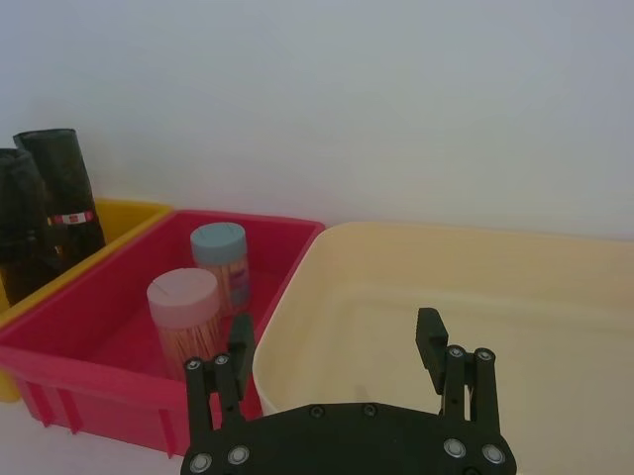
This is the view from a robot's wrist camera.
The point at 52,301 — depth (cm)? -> 28.5 cm
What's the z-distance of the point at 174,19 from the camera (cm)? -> 36.5 cm
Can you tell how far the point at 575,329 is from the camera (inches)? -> 13.0 in
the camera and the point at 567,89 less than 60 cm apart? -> yes
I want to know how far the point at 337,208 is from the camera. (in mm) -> 405 mm
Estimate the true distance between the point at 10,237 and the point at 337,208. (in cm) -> 28.1 cm
